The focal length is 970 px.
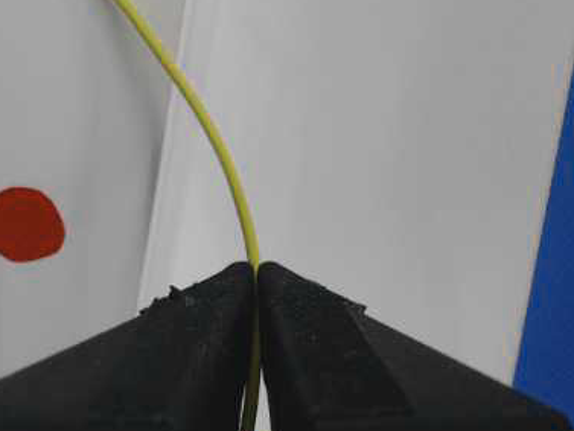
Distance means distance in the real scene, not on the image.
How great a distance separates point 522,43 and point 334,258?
0.212 ft

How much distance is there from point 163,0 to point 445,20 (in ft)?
0.220

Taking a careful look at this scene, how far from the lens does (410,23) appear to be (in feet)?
0.723

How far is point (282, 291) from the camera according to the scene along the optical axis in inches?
5.47

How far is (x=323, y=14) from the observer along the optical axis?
8.61 inches

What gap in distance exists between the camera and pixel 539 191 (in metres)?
0.228

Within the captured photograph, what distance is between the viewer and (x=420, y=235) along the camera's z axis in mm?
227

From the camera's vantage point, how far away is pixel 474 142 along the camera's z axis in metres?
0.225

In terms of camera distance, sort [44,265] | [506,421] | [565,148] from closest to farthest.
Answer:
[506,421]
[44,265]
[565,148]

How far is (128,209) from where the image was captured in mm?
197

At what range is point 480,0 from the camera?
221 millimetres

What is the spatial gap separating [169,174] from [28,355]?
0.049 m

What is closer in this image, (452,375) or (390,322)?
(452,375)

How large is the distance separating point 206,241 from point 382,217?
0.135 feet

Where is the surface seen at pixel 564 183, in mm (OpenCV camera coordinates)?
(64, -7, 228)

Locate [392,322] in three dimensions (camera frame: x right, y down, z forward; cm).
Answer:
(2.5, 2.5, 22.8)

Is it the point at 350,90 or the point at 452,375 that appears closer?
the point at 452,375
